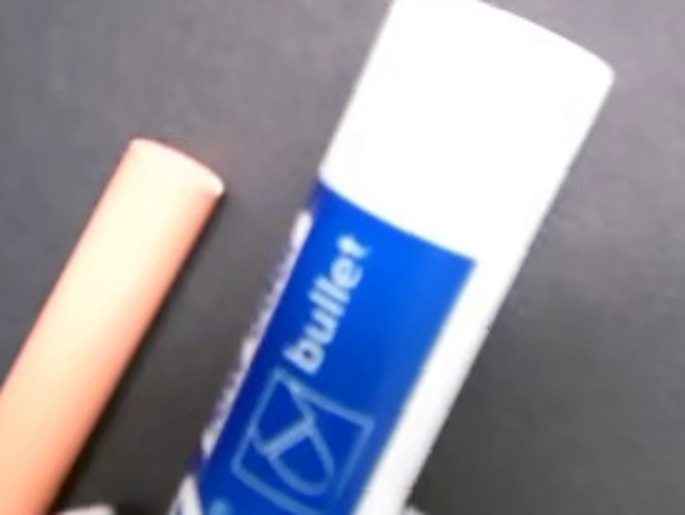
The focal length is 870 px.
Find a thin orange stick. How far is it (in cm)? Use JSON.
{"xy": [43, 406], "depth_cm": 8.4}
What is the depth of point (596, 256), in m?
0.076
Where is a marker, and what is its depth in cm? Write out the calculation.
Position in the image: (381, 281)
Edge pixels: (246, 343), (439, 431)
Size in pixels = sqrt((439 - 246)^2 + (431 - 343)^2) = 212 px
Real size ≈ 1.6 cm
Distance from the camera = focal length * real size / size in pixels = 870 * 1.6 / 212 = 6.6 cm
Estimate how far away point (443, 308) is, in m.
0.061
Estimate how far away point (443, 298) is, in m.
0.061
